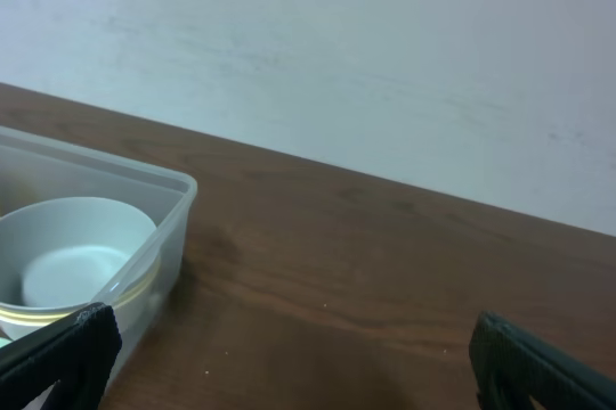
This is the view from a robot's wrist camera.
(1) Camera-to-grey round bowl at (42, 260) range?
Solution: Approx. 29.4 centimeters
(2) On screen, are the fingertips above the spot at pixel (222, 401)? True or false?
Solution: True
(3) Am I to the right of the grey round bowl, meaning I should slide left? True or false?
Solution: True
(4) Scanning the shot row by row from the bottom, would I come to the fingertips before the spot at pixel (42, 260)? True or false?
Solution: True
